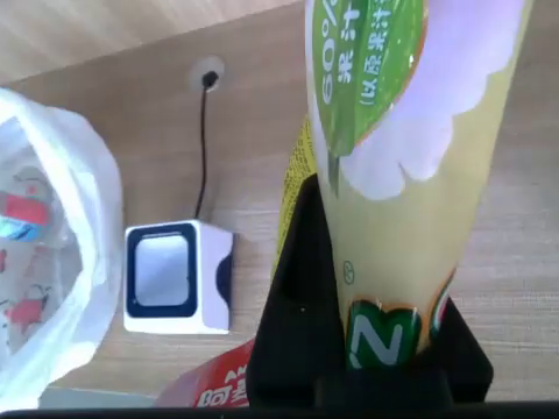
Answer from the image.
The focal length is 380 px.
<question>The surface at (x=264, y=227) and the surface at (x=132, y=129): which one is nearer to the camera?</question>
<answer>The surface at (x=264, y=227).</answer>
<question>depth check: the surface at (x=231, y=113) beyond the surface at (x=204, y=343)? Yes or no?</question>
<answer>Yes.</answer>
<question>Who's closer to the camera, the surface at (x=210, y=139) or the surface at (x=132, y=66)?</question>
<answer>The surface at (x=210, y=139).</answer>
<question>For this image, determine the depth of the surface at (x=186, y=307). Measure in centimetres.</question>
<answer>37 cm.</answer>
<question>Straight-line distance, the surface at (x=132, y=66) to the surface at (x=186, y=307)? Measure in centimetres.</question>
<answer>41 cm.</answer>
